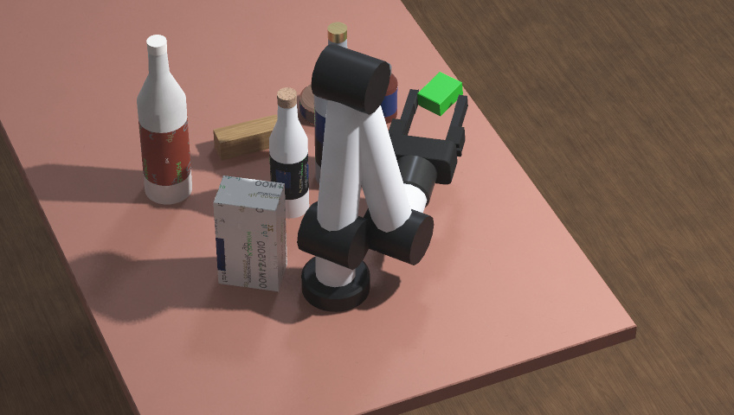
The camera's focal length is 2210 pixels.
Operator: How far is the bottle at (164,130) from where the picture was taken, in m?
Robot: 3.40 m
Operator: Looking at this photo, what's the depth of the box at (250,233), in m?
Robot: 3.29 m
Operator: Tell me how much more distant the spot at (679,141) is than the spot at (365,237). In m, please.
Robot: 1.43 m
Operator: quick q: the spot at (39,359) farther from cam than the block at (244,137)? Reply YES or NO.
Robot: YES
Operator: i need the depth for the spot at (285,220)
In m, please.
Robot: 3.34 m
Operator: The box at (250,233) to the bottle at (164,130), how far, in m?
Robot: 0.24 m
Operator: Roughly how far is the block at (244,137) from the spot at (345,120) in the actual scene, in m?
Robot: 0.46 m
Operator: How much distance separates the camera from the spot at (345,120), in m?
Robot: 3.15 m
